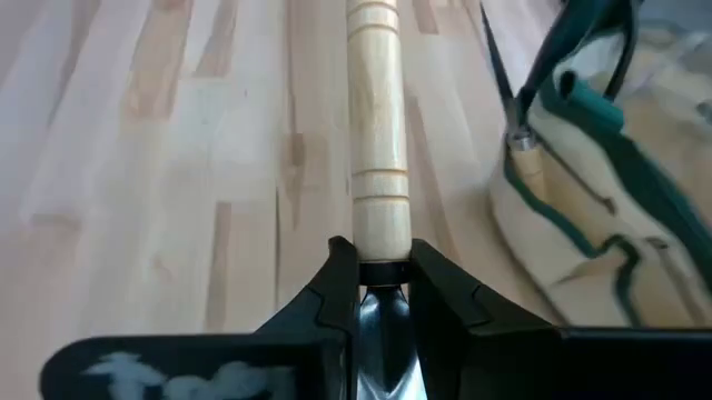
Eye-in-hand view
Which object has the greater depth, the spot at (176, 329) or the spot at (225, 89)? the spot at (225, 89)
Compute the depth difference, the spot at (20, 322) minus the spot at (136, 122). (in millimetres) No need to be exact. around -78 mm
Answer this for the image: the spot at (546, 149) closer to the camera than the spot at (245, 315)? yes
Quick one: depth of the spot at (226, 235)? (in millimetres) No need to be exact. around 259 mm
